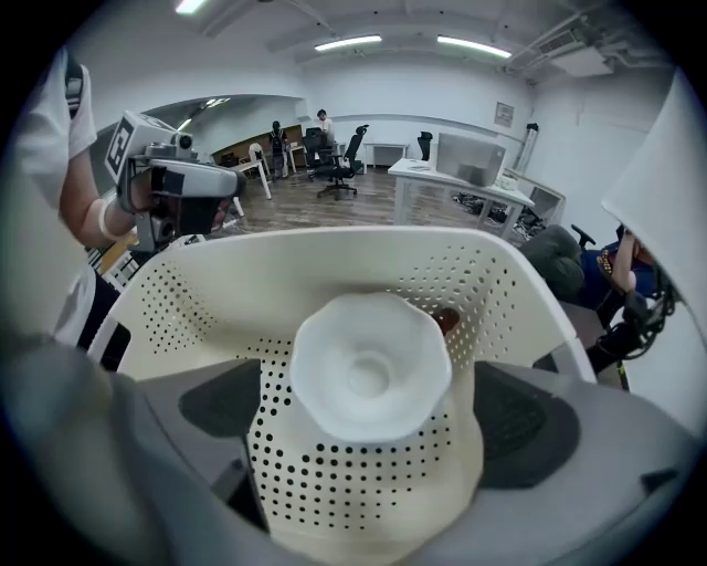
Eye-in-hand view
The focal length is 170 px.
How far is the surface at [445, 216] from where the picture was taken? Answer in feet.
6.8
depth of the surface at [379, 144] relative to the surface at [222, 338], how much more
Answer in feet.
9.8
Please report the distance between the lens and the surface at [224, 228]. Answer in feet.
6.8
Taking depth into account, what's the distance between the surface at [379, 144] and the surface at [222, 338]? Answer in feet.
14.6
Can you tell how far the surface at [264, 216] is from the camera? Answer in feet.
7.4
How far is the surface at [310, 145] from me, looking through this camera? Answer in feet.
9.4
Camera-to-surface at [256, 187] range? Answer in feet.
11.9
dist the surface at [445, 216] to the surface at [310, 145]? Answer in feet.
10.2
